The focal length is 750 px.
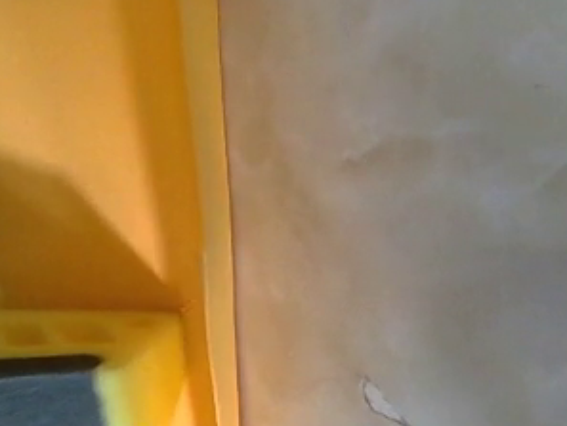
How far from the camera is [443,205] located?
117 mm

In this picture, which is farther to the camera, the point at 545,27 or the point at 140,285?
the point at 140,285

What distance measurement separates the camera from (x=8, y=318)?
136 mm

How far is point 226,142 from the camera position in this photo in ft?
0.53

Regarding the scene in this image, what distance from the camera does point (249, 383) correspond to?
17.6 centimetres

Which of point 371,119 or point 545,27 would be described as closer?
point 545,27

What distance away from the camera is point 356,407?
14.7 centimetres

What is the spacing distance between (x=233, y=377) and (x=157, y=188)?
5.1cm

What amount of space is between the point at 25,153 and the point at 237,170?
0.04 m

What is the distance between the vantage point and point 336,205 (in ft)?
0.45

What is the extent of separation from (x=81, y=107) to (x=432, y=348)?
0.08 m

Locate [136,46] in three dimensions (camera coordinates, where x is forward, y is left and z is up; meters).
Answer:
(0.139, 0.028, 0.031)

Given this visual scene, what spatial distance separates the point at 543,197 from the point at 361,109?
1.39 inches

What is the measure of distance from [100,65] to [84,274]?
43mm

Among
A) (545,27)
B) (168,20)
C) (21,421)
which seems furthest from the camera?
(168,20)

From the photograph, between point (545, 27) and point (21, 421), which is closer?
point (545, 27)

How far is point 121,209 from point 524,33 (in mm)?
84

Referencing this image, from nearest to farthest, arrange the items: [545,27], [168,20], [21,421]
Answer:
[545,27] < [21,421] < [168,20]

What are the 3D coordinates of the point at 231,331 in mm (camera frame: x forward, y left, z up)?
(170, 12, -27)

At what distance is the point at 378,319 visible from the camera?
136mm

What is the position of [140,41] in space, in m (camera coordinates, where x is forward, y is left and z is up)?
(0.139, 0.027, 0.032)

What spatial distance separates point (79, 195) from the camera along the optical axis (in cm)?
14.6

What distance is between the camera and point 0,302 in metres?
0.15
